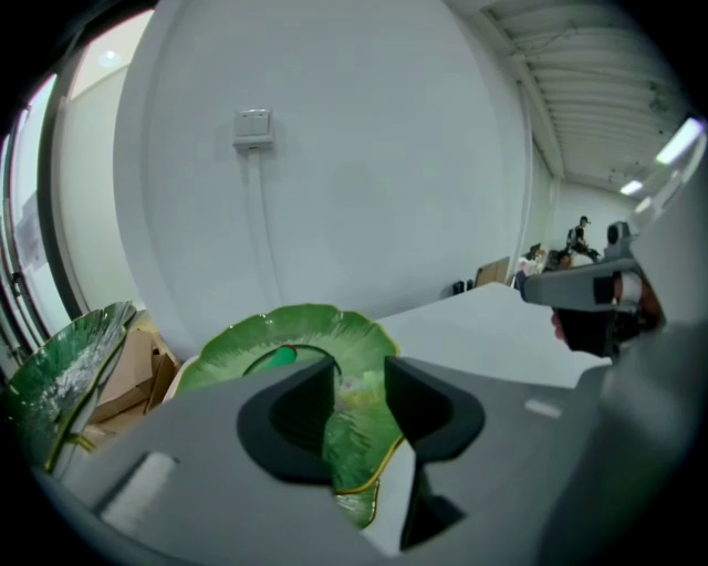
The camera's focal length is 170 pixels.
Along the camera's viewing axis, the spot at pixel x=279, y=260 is 40.6 centimetres out.
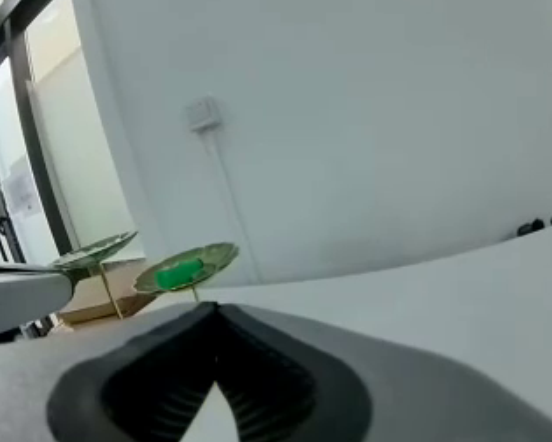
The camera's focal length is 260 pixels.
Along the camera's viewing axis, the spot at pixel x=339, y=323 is 50.1 centimetres out.
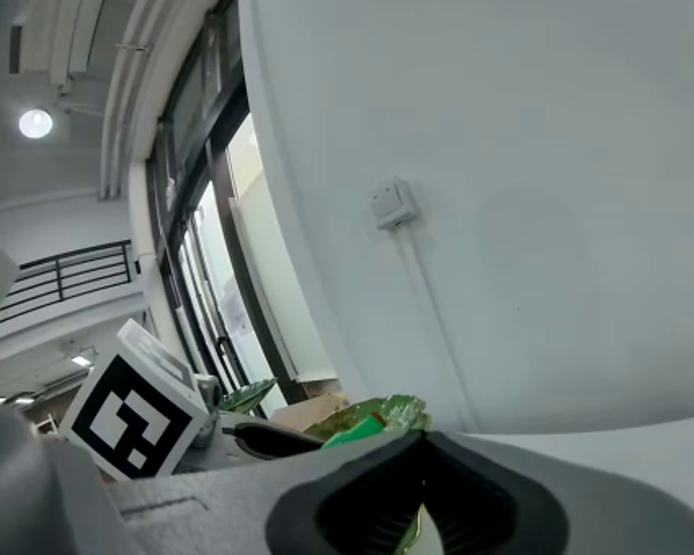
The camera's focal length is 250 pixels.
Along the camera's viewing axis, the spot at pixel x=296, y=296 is 136.8 centimetres out.
